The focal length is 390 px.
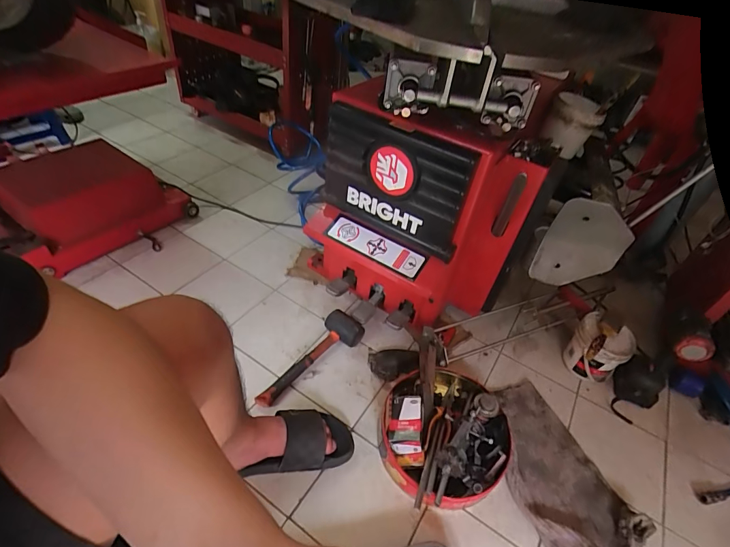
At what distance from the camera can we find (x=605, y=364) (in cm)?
89.9

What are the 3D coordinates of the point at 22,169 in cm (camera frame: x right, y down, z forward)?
(-109.6, -33.2, 123.6)

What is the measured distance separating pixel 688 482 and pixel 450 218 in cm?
73.9

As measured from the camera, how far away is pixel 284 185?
1.349m

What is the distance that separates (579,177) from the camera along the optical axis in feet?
3.512

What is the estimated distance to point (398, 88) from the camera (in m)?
0.626

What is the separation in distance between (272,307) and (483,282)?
0.555m

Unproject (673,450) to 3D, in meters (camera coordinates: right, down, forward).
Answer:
(0.677, 0.388, 0.848)

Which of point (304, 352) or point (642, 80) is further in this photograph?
point (642, 80)

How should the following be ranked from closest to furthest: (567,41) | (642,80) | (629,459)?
(567,41) < (629,459) < (642,80)

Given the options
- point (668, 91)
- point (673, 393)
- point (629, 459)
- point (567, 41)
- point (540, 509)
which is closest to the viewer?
point (567, 41)

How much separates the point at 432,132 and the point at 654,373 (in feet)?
2.426

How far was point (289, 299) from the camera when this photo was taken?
1040mm

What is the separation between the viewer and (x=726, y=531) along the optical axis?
74.1cm

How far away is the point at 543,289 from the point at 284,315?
76.7cm

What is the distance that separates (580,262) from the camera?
88.7 cm

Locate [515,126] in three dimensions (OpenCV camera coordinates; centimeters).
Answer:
(26.2, -25.6, 67.6)

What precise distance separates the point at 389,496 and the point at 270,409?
292 millimetres

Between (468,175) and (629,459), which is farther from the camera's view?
(629,459)

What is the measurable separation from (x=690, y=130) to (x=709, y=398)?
2.826 feet

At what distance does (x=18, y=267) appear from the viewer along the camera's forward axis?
260 mm

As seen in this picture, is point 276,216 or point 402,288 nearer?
point 402,288

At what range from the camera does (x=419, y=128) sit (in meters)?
0.705
